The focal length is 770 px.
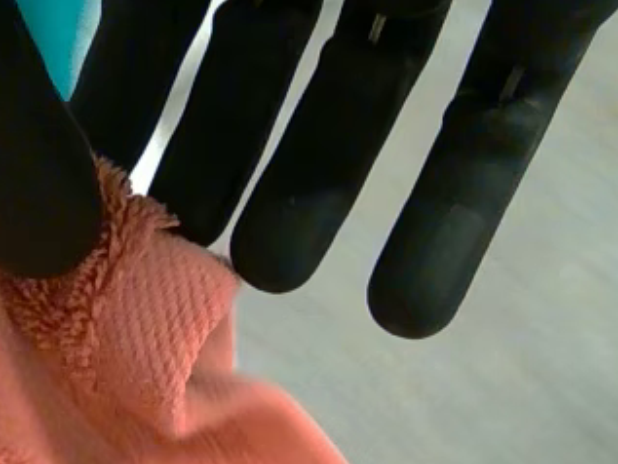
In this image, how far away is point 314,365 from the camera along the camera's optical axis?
0.710 metres

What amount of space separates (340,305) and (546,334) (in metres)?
0.179

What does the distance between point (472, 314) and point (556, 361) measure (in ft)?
0.254

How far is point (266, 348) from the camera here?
734 millimetres

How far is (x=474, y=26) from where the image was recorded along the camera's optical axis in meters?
0.825

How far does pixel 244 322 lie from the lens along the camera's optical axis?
2.472ft

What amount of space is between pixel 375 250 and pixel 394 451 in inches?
7.50

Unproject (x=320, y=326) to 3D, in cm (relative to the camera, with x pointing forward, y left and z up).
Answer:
(72.6, -1.0, -8.9)

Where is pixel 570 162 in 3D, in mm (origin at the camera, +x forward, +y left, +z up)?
(721, -222, 57)

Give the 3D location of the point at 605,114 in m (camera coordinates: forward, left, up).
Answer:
(0.732, -0.253, 0.100)

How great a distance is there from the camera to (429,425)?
651mm

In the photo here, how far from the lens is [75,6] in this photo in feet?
1.814

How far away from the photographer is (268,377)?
28.30 inches

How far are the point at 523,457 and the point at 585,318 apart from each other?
4.83 inches

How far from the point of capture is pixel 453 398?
0.655 metres

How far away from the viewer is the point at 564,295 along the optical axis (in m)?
0.668
